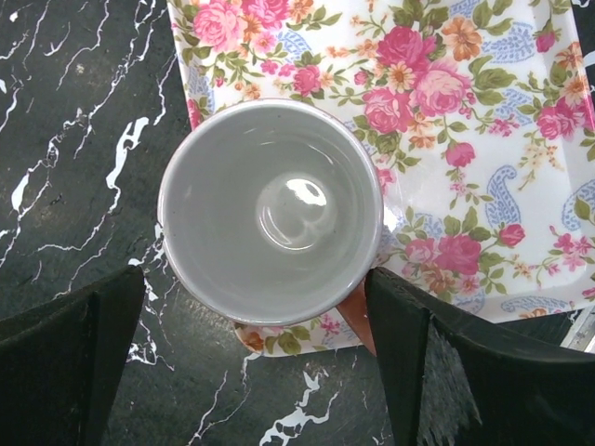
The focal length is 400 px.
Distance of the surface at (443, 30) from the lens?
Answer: Approx. 0.236 m
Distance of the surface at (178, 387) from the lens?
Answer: Approx. 0.256 m
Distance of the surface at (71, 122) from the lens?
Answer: Approx. 0.262 m
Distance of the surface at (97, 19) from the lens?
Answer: Approx. 0.260 m
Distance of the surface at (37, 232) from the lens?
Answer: Approx. 0.265 m
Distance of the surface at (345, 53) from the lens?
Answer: Approx. 0.241 m
